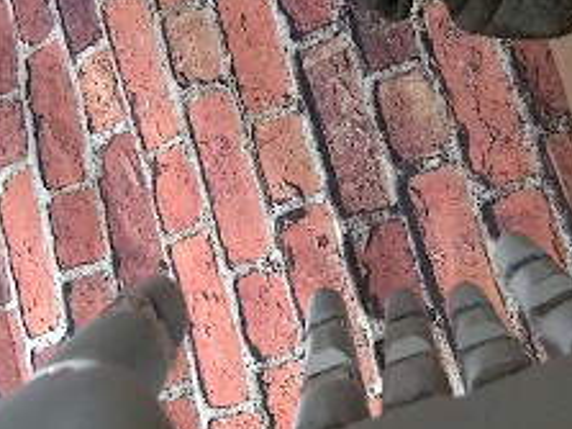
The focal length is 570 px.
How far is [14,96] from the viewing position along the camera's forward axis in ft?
2.480

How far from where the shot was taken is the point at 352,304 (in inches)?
22.17

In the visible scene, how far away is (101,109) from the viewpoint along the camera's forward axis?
2.336ft

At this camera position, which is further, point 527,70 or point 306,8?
point 306,8

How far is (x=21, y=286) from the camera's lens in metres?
0.703

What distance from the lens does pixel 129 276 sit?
0.667m

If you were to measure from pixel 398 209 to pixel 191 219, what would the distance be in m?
0.232

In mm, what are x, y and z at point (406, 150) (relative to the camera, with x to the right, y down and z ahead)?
(124, -58, 573)

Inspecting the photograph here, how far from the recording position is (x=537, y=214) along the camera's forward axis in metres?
0.531

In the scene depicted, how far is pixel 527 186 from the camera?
0.538m

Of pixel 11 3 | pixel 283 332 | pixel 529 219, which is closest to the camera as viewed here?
pixel 529 219

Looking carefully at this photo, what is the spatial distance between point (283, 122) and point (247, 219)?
0.337ft

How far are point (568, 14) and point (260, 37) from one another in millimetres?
453

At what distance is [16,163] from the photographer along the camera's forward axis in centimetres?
73.3

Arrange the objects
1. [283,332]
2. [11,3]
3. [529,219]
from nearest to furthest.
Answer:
[529,219] → [283,332] → [11,3]

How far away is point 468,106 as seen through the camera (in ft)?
1.846

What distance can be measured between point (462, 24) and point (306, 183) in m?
0.307

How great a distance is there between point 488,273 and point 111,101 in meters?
0.469

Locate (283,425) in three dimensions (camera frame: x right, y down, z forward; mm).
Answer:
(-1, 200, 574)

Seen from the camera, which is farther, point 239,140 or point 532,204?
point 239,140

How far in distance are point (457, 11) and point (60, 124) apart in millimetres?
556

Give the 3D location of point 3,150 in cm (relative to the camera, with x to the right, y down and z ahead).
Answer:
(-34.4, -6.9, 74.2)

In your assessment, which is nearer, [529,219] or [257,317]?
[529,219]
